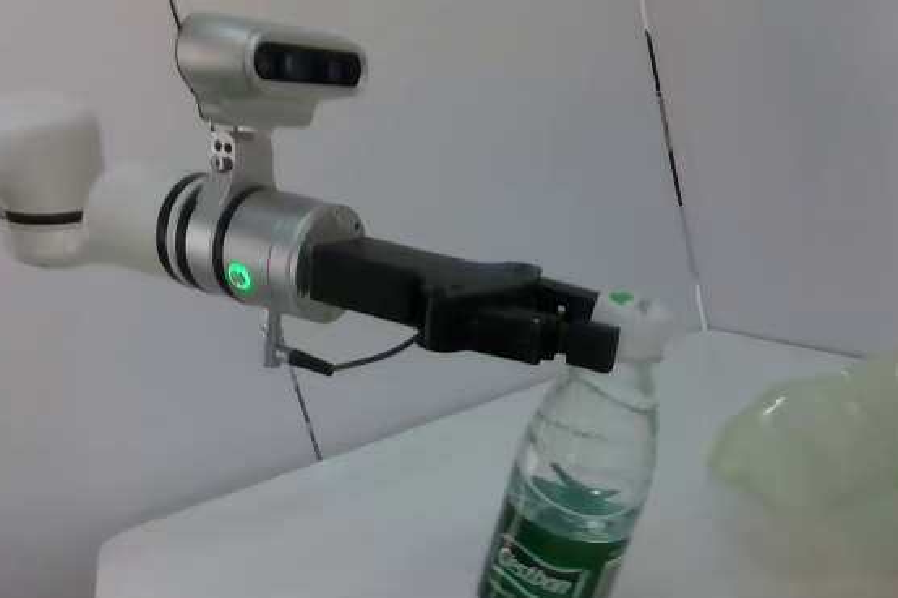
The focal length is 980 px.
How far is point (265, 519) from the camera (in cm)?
76.9
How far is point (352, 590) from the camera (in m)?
0.606
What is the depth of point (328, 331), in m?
0.870
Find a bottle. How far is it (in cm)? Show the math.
Location: (584, 462)
Opposite edges: (514, 467), (641, 511)
Size in the image = sqrt((641 - 514)^2 + (511 - 467)^2) = 134 px
True size: about 5.8 cm
Distance from the camera = focal length * true size / size in the image = 980 * 5.8 / 134 = 42.4 cm
